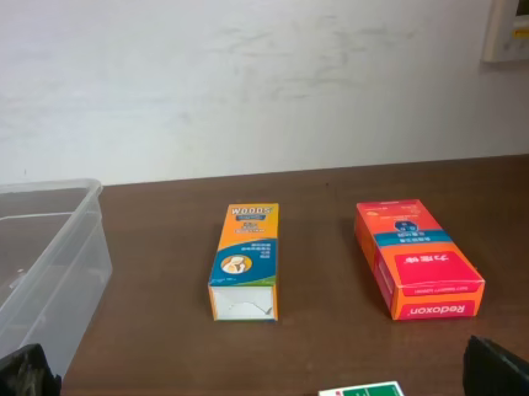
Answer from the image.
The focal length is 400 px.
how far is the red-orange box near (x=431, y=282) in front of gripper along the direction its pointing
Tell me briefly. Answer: 19.3 cm.
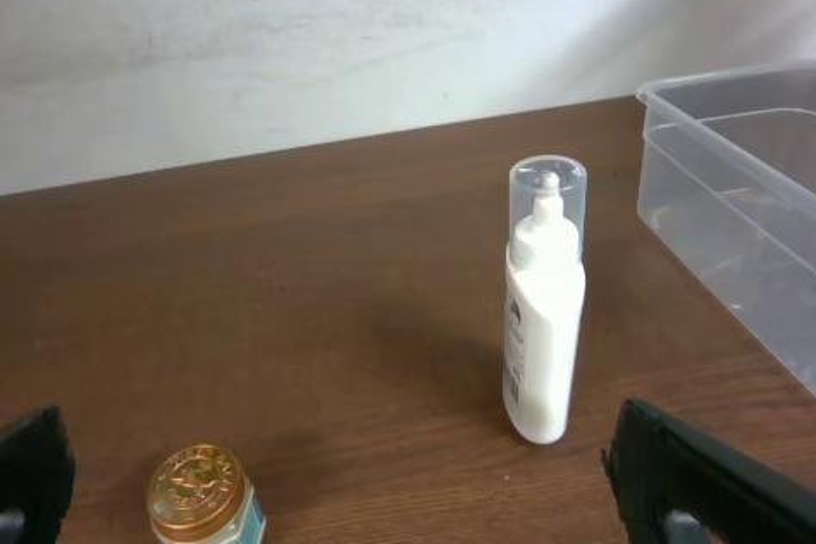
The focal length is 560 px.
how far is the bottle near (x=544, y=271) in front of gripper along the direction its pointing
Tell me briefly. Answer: 12.5 cm.
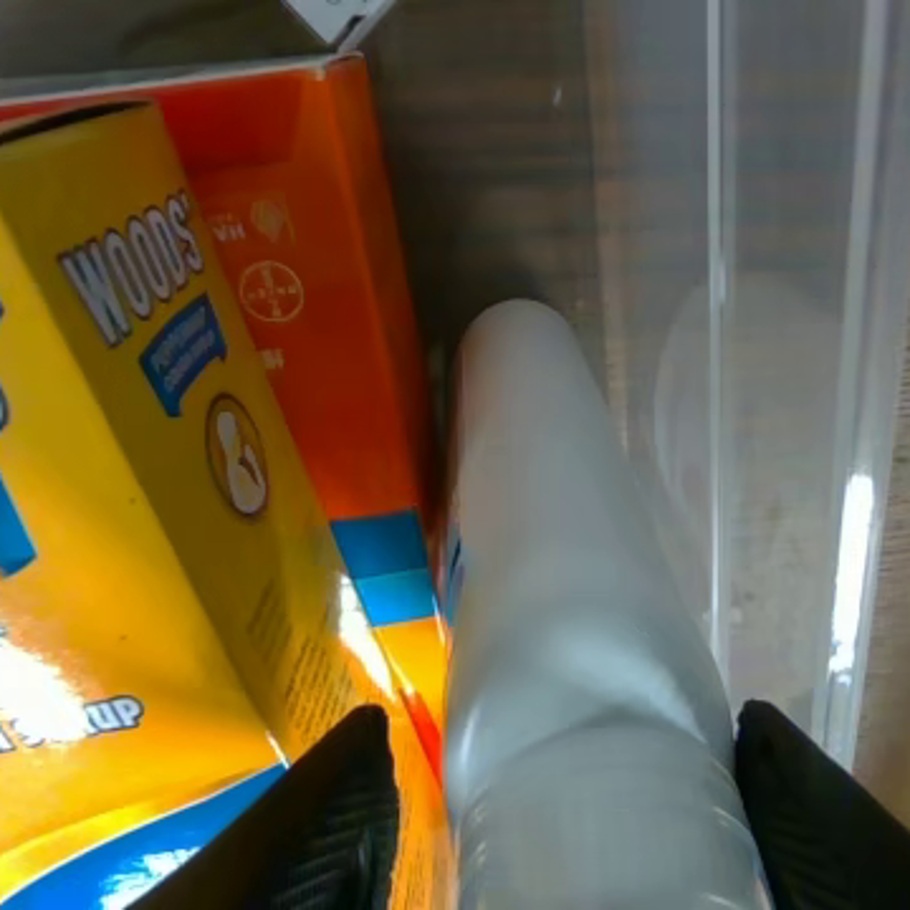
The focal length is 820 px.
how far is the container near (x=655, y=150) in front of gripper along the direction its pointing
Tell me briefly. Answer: 9.0 cm.
